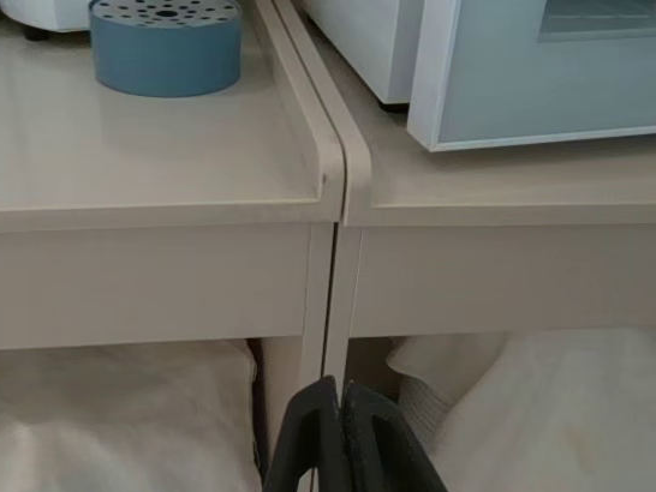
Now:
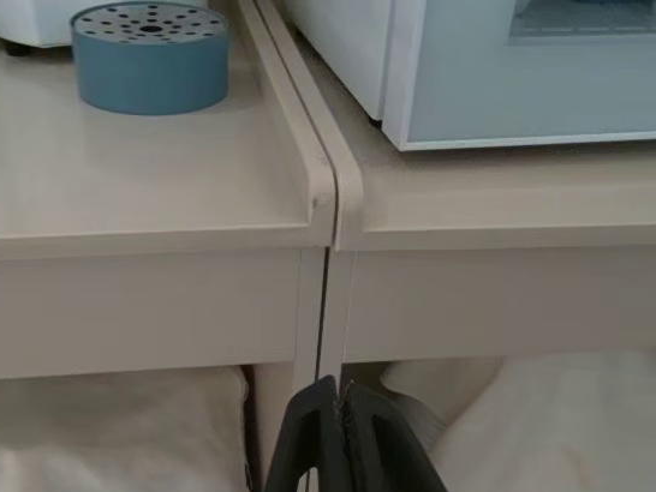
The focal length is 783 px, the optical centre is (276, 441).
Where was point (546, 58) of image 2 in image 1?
[549, 42]
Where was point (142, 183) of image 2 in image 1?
[158, 160]
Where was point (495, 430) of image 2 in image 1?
[498, 410]
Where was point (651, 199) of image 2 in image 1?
[650, 180]
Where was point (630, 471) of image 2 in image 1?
[630, 452]
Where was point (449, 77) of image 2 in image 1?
[456, 60]
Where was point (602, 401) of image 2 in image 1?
[603, 383]
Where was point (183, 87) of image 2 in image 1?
[197, 69]
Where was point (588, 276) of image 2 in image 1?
[588, 254]
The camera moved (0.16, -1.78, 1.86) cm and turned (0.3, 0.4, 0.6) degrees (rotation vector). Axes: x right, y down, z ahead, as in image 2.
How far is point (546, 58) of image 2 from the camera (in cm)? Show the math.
Same point in image 1: (549, 42)
Lens distortion: small
With the camera's turn undone = (549, 42) rotated by (-0.3, -0.4, -0.6) degrees = (538, 45)
Disparity in y = 45 − 58 = -13 px
Pixels from centre = 45 − 441 = -396 px
Depth = (focal length × move down − pixels from centre × move ahead) / disparity = (783 × (-1.78) − (-396) × 1.86) / (-13) = (-1393.74 − (-736.56)) / (-13) = -657.18 / (-13) = 50.6 cm
